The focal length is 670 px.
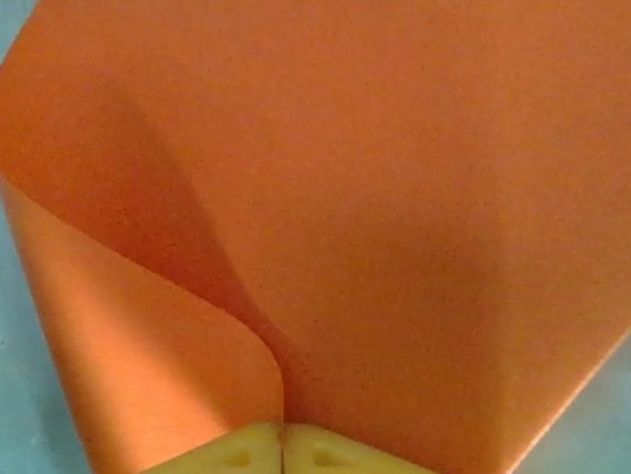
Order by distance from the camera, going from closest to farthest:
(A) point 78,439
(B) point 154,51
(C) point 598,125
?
(C) point 598,125
(B) point 154,51
(A) point 78,439

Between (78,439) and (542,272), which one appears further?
(78,439)

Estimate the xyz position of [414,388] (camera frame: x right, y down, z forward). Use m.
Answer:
(0.012, 0.018, 0.080)

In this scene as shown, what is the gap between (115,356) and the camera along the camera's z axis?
0.105 metres

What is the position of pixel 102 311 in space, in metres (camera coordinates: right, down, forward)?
(-0.034, 0.012, 0.105)

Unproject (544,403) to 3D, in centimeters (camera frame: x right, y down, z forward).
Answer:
(2.4, 1.8, 7.3)

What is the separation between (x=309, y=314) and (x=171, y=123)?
3.4 centimetres

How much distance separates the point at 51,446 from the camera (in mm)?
135

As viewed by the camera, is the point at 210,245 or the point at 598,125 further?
the point at 210,245

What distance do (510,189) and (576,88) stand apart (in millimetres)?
12

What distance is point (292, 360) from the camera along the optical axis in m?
0.089

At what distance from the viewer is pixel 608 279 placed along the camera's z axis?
67 millimetres

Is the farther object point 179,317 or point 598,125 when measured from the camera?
point 179,317

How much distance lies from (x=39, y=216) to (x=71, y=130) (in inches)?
0.65

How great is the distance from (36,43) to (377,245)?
0.231 ft

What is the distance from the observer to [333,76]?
0.255 ft

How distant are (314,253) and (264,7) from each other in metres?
0.031

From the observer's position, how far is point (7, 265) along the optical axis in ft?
0.439

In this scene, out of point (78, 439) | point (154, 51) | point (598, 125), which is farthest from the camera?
point (78, 439)

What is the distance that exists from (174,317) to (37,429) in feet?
0.201

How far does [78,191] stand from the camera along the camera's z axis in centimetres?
10.5

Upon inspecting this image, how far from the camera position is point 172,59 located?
0.299ft

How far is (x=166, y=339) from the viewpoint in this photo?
99mm
